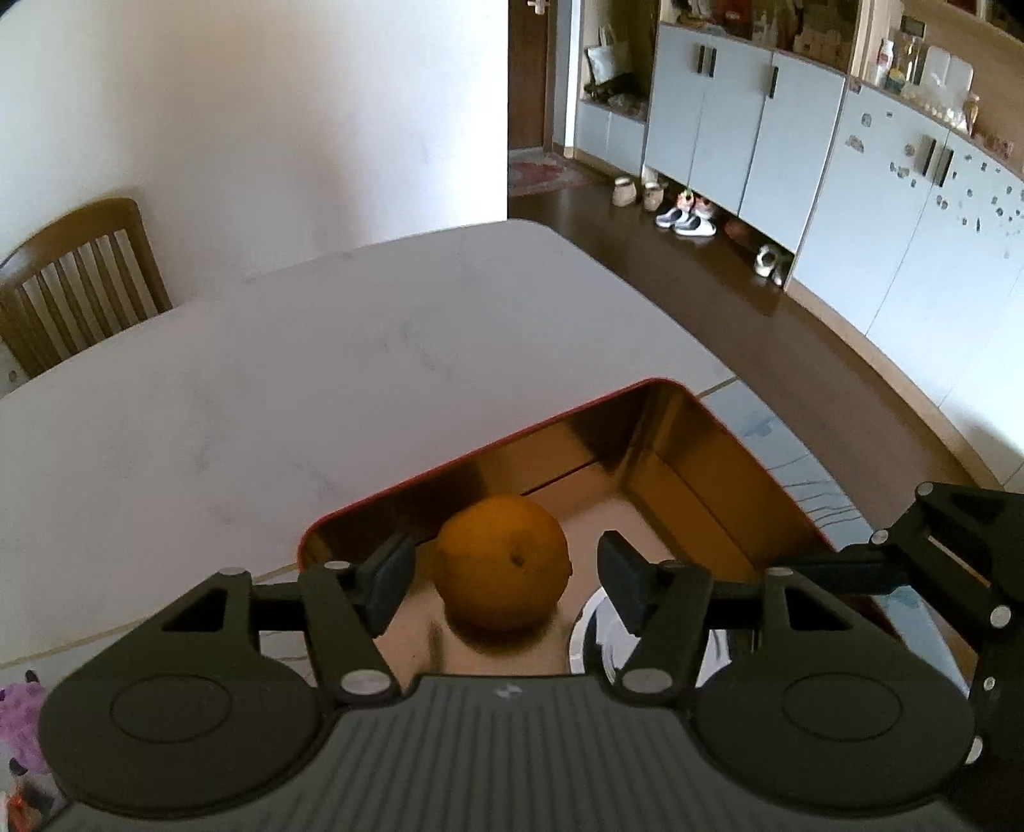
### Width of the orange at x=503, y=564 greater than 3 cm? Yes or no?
yes

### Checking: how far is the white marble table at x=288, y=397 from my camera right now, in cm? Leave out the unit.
29.1

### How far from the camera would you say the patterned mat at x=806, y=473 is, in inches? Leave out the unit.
10.0

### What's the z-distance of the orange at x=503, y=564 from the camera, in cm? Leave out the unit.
16.3

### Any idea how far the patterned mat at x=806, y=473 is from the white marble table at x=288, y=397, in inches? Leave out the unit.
13.2

